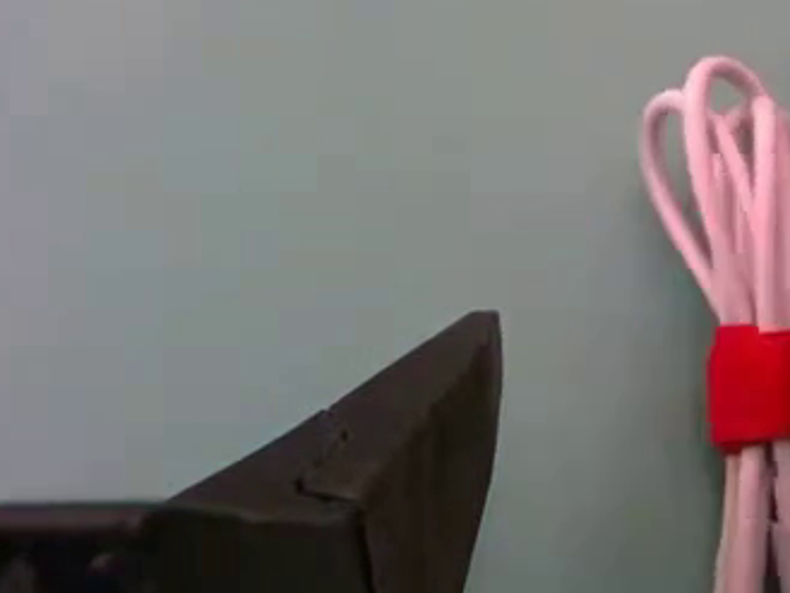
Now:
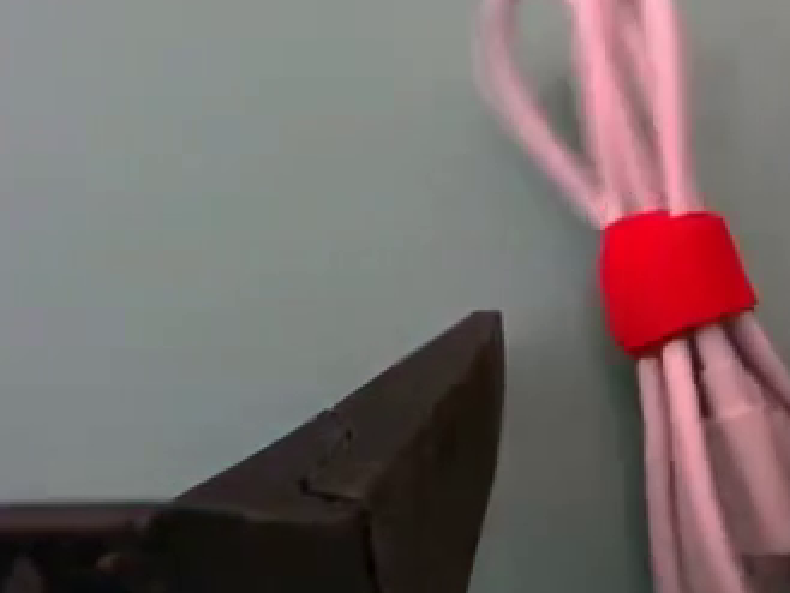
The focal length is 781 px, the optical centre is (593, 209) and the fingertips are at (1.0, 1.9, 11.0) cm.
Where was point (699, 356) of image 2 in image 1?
[774, 464]
